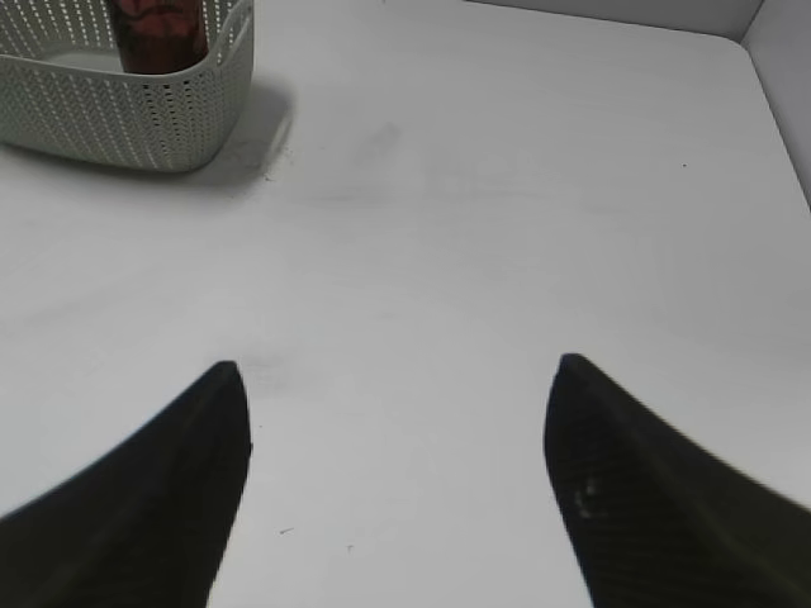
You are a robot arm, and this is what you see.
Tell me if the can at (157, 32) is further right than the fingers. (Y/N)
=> N
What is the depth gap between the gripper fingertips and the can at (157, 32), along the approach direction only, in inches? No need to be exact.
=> About 12 in along the axis.
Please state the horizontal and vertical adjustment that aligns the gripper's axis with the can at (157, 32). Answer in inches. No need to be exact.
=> Go 6 in left and 2 in up.
